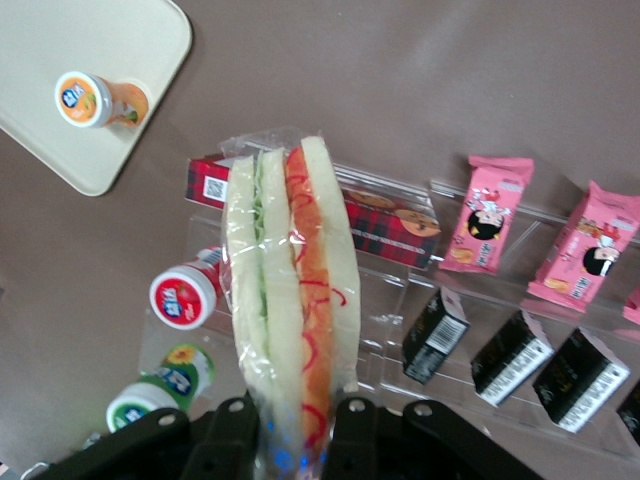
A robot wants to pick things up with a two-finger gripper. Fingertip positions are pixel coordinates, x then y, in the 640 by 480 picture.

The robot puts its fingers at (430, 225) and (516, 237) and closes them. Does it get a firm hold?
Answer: Yes

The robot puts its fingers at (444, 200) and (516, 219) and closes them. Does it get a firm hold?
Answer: Yes

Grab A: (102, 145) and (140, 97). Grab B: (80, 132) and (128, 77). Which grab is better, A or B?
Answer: B

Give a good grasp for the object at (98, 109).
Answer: [[99, 64], [103, 137]]

